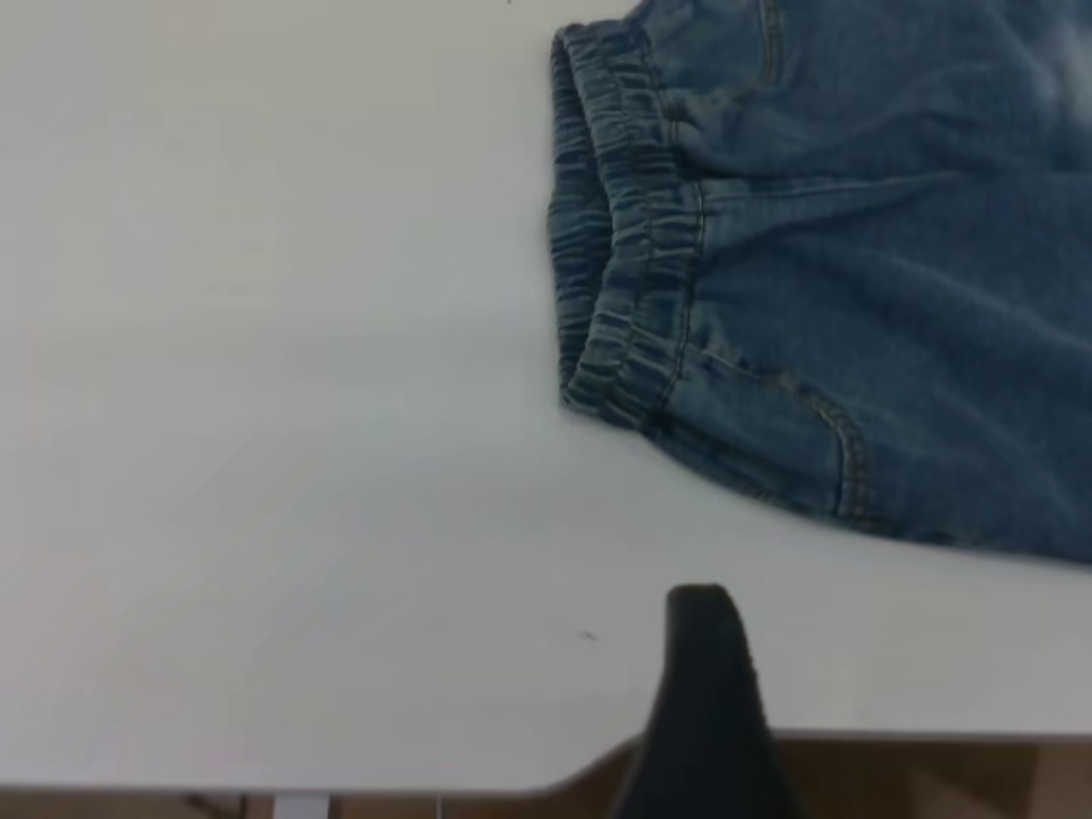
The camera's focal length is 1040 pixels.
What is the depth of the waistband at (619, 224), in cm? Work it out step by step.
True span ~ 6.6 cm
Endpoints: (550, 224), (702, 224)
Span in the image = 702 - 550 = 152 px
Distance from the camera = focal length * true span / span in the image = 1040 * 6.6 / 152 = 45.2 cm
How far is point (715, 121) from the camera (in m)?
0.457
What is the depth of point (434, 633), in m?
0.402
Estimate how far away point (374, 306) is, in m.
0.454
